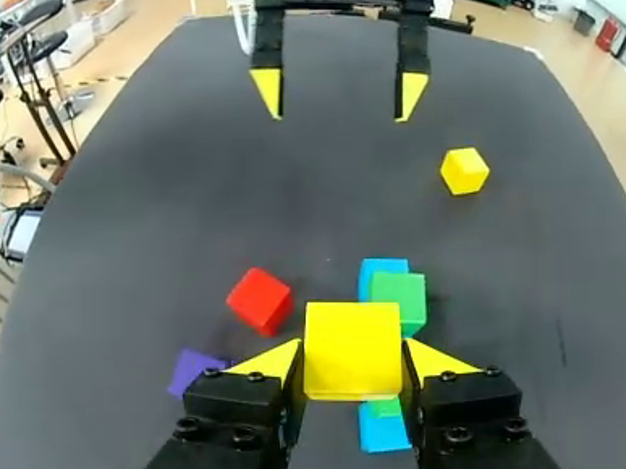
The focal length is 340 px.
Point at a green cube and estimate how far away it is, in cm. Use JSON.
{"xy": [392, 287], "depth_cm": 18.6}
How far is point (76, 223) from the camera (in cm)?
23.9
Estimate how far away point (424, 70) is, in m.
0.227
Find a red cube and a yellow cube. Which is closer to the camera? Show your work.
Red cube: at (262, 299), depth: about 20.1 cm
Yellow cube: at (351, 340), depth: about 10.1 cm
Compare the depths: 10.1 < 20.1
Closer: yellow cube
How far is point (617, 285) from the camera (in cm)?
27.1
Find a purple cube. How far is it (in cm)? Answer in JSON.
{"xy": [190, 364], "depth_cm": 16.9}
